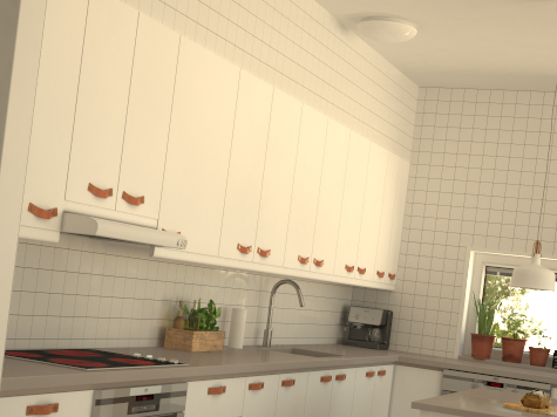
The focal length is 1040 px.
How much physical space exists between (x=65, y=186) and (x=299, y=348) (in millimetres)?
2953

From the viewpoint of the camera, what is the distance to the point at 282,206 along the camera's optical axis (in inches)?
222

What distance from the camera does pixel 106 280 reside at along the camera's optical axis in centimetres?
472

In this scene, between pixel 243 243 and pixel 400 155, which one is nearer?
pixel 243 243

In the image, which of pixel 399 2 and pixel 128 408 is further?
pixel 399 2

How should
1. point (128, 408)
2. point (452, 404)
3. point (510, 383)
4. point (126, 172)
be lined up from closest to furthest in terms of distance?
point (128, 408) → point (126, 172) → point (452, 404) → point (510, 383)

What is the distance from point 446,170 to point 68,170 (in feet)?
14.1

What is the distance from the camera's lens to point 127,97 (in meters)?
4.16

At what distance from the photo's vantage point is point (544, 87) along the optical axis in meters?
7.29

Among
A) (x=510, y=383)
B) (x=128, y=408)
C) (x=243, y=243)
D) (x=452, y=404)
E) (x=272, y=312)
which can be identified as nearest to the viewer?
(x=128, y=408)

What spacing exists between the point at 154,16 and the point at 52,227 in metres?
1.06

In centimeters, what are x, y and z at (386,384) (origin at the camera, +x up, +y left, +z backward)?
(-119, -73, -692)

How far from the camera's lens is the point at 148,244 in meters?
4.16

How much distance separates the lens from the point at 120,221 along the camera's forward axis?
4190 millimetres

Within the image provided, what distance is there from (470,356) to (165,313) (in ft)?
9.91

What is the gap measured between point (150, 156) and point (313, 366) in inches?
69.6

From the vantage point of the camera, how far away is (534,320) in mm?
7436

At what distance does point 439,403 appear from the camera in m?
4.66

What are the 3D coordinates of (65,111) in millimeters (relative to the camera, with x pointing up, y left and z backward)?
(346, 768, -3790)

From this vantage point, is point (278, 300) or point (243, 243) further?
point (278, 300)

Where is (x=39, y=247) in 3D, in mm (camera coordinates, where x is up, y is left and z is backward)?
(-161, 974, -4250)

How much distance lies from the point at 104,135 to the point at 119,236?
41 cm

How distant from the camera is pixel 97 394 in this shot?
368 cm
